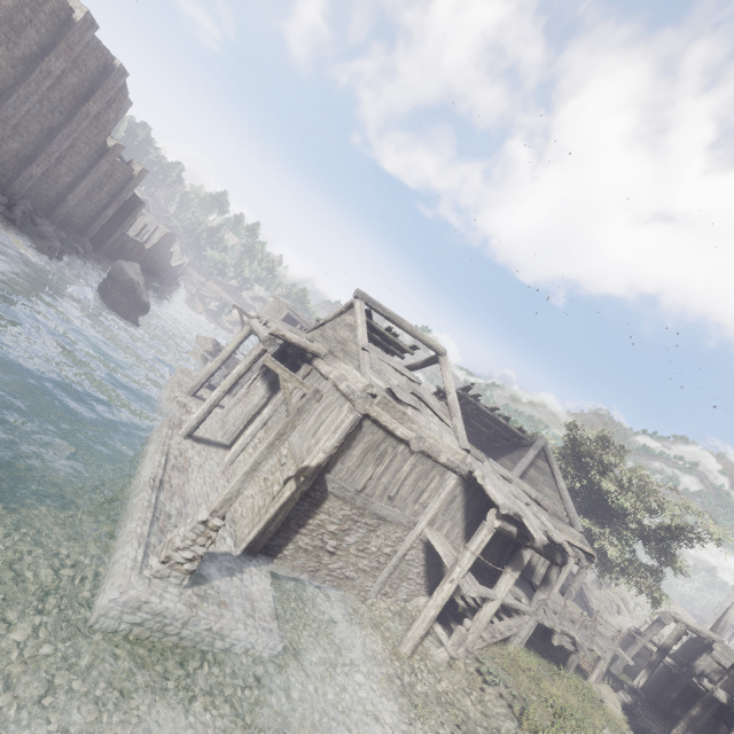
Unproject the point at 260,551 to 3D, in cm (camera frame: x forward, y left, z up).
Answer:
(1058, 306, -531)

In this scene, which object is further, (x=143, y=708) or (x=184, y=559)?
(x=184, y=559)

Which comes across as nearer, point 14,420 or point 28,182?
point 14,420

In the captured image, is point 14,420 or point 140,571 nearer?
point 140,571

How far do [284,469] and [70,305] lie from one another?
19.9 m

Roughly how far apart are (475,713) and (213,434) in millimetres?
13141

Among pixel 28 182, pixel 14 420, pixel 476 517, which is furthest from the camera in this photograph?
pixel 28 182

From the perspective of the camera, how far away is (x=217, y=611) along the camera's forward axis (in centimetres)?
784

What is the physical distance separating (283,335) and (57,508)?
8.20 meters

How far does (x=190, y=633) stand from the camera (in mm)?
7480

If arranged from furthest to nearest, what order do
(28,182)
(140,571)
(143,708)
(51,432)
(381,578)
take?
(28,182), (381,578), (51,432), (140,571), (143,708)

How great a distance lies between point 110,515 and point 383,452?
7513 mm

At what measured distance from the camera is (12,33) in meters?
19.6

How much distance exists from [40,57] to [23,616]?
98.5 ft

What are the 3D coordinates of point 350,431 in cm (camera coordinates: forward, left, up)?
(1068, 48, -189)

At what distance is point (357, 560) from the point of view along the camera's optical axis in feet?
39.9

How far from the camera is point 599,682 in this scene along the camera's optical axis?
16.2 m

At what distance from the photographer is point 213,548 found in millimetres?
9641

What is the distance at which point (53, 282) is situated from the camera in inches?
915

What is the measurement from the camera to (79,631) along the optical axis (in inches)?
254

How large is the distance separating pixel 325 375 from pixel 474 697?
10694 mm

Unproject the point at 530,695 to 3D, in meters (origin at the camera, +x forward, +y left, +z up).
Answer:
(11.20, -4.99, -10.03)

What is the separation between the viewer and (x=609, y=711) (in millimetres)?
14602
